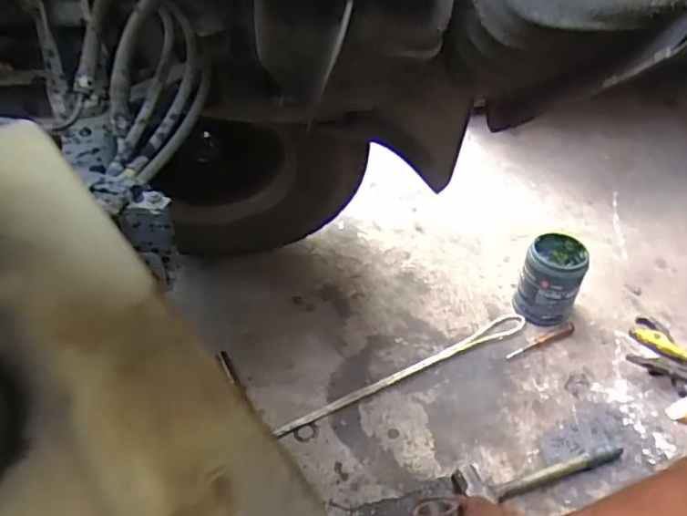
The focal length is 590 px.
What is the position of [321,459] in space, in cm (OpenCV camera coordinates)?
(-4.2, 37.5, 109.8)

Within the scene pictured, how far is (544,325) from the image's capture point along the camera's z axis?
1331mm

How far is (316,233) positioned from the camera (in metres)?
1.464

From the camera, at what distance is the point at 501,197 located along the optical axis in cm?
168.7

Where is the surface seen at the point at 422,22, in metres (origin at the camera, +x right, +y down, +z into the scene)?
(0.059, -0.176, 0.442)

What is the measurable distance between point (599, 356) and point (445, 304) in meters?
0.351

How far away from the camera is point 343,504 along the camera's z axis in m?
1.040

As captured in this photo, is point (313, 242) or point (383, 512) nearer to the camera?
point (383, 512)

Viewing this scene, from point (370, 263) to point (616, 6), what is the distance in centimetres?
108.7

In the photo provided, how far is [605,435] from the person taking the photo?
1.151 metres

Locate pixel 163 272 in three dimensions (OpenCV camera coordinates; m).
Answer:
(-0.234, 0.018, 0.768)

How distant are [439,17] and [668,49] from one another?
16.2 centimetres

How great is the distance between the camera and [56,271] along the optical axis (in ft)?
0.426

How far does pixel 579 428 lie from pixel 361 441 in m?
0.431

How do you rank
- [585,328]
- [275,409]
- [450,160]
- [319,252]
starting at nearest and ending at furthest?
[450,160], [275,409], [585,328], [319,252]

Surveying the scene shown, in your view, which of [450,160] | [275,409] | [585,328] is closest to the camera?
[450,160]

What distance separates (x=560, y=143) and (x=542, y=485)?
105.8 cm

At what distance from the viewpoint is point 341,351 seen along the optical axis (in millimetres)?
1290

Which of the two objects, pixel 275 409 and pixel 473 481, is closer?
pixel 473 481

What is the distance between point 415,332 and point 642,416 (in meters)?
0.486

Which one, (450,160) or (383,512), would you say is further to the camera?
(383,512)

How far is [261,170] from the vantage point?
1.304m

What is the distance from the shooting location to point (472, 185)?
5.577 ft
